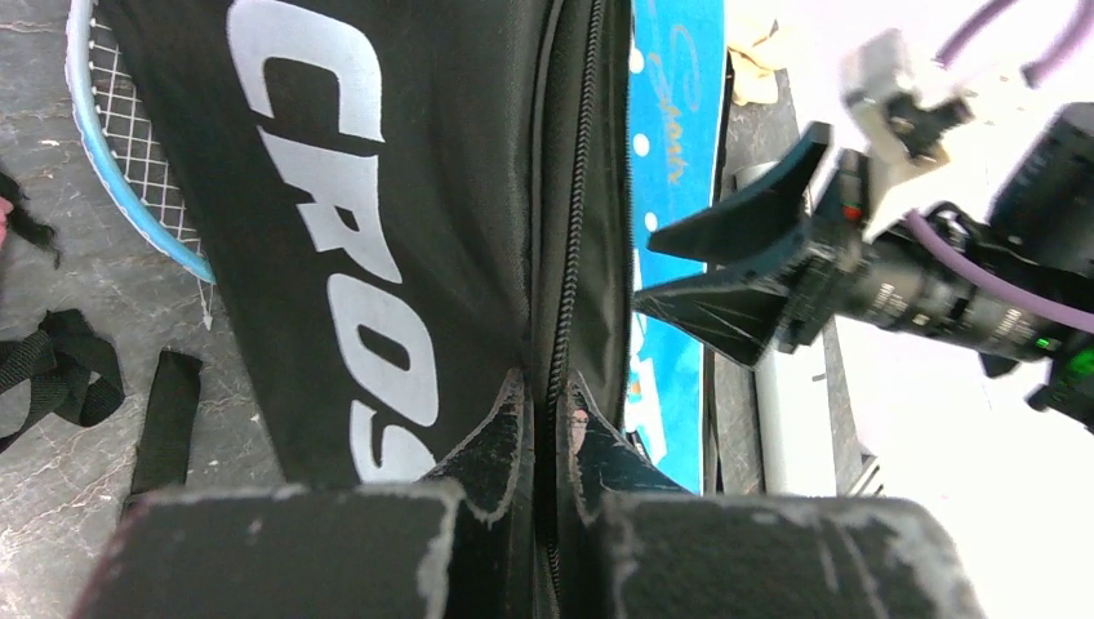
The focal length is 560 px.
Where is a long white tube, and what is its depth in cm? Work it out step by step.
Location: (791, 383)
Edges: (760, 423), (830, 416)
Span in the image = sqrt((830 - 760)^2 + (423 - 416)^2) = 70 px
Physical span ≈ 6.5 cm
Distance from the camera = focal length * physical span / span in the image = 560 * 6.5 / 70 = 52.0 cm
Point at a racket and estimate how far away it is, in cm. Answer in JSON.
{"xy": [123, 148], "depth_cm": 24.1}
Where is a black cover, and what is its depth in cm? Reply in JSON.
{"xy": [439, 115], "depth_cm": 13.5}
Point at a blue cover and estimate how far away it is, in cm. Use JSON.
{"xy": [677, 52], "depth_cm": 46.6}
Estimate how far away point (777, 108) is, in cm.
63.1
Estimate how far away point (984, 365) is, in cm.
30.1
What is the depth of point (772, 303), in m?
0.28
